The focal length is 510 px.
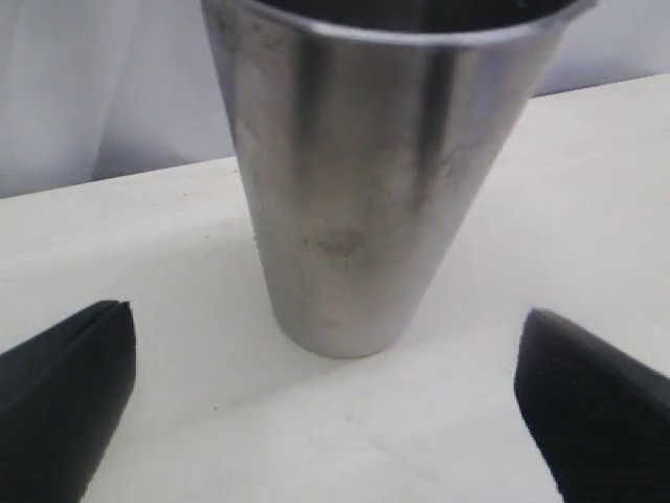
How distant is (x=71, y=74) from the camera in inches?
8.70

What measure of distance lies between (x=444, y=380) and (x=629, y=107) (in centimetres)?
23.9

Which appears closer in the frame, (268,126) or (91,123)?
(268,126)

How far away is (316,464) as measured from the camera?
18.6 centimetres

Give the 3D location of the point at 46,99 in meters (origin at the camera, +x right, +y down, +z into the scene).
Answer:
(-0.125, -0.056, 0.226)

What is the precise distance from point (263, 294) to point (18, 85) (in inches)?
5.31

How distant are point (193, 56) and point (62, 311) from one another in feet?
0.409

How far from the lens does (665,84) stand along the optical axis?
35.4 centimetres

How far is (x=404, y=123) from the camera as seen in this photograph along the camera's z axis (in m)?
0.103

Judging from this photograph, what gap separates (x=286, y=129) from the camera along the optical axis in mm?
111

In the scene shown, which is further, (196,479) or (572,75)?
(572,75)

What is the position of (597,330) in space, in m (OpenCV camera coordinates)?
(0.115, 0.045, 0.227)

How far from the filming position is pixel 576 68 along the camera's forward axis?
0.326 meters

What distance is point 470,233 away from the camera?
261 mm

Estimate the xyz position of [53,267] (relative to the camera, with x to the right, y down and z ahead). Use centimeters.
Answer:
(-12.7, 1.8, 23.6)

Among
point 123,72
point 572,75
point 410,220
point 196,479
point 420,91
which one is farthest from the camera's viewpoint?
point 572,75

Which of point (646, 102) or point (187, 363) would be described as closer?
point (187, 363)

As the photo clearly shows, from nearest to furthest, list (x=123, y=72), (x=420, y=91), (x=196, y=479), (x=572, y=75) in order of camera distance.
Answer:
(x=420, y=91) < (x=196, y=479) < (x=123, y=72) < (x=572, y=75)

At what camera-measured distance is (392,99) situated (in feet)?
0.321

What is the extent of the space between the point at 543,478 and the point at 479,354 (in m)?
0.050

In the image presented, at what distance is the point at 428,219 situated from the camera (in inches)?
5.42

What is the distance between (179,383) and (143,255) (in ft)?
0.225
